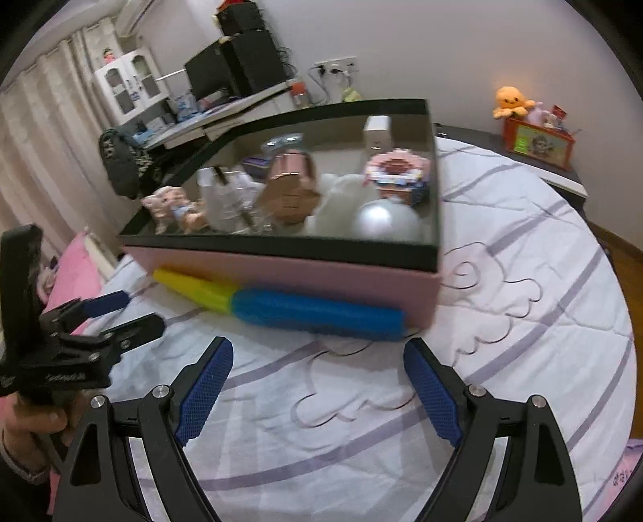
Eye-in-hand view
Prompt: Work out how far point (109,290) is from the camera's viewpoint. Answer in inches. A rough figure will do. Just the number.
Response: 9

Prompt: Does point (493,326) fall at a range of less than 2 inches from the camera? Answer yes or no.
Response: No.

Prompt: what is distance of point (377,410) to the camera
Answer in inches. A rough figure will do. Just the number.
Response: 4

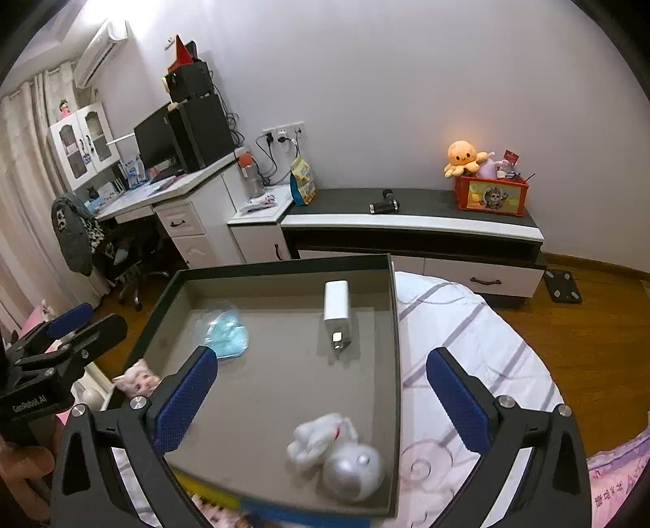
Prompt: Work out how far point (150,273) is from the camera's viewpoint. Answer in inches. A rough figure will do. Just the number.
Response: 69

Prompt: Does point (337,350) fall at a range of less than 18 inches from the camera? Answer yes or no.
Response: Yes.

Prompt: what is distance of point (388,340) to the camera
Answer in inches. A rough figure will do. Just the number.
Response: 9

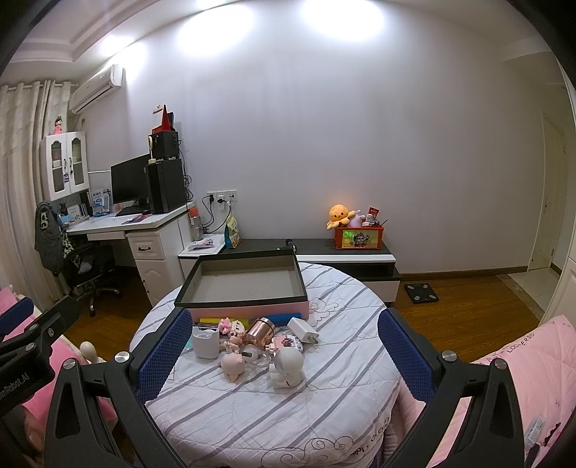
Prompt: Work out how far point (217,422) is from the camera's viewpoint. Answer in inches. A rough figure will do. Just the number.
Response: 9

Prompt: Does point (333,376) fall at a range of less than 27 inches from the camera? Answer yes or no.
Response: Yes.

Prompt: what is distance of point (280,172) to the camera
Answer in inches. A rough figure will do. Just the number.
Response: 61

